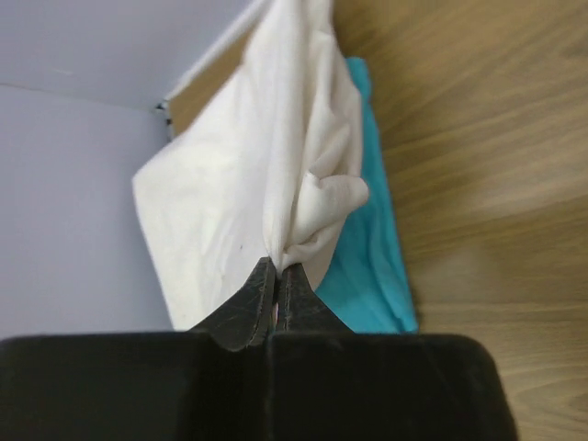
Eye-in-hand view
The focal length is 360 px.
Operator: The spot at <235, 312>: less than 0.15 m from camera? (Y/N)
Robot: Y.
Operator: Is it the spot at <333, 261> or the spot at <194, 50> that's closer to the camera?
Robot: The spot at <333, 261>.
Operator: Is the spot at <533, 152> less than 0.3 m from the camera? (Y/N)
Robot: Y.
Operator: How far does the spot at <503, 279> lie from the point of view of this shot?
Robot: 0.197 m.
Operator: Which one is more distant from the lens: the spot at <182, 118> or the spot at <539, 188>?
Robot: The spot at <182, 118>.
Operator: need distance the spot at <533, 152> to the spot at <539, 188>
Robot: 0.019 m.
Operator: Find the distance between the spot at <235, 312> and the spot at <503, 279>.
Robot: 0.169 m.
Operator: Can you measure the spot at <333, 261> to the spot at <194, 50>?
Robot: 0.271 m.
